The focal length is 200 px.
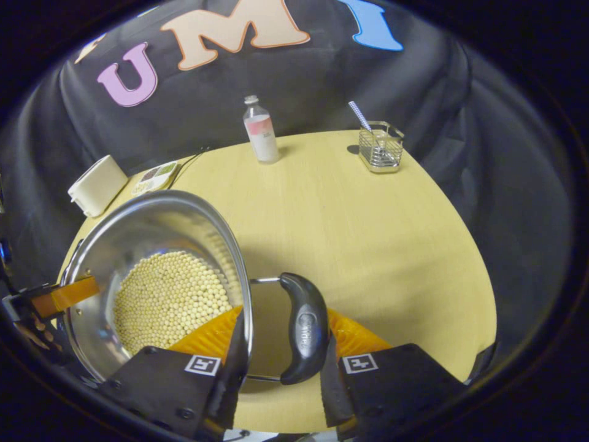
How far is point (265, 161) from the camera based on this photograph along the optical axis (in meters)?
0.458

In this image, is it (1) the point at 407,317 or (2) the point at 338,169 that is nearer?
(1) the point at 407,317

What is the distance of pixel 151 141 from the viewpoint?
524 mm

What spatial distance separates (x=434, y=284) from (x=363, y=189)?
239mm

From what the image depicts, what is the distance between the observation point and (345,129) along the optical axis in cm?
55.1

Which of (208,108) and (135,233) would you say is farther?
(208,108)

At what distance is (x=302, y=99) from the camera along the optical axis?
17.99 inches

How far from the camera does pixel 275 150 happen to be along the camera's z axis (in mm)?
450

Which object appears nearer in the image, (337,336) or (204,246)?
(337,336)

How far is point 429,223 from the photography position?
29.6 cm

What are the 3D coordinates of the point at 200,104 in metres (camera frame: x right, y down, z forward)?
(-0.273, -0.410, 0.442)

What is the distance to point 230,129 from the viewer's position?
21.16 inches

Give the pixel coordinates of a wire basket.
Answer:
(381,147)

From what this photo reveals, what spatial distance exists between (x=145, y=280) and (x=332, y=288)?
9.80 inches

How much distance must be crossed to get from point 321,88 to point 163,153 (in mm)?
605

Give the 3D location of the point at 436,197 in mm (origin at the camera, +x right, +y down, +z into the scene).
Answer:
(304, -58, 332)

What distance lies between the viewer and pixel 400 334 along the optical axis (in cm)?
18.6

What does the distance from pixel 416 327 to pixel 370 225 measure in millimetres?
200
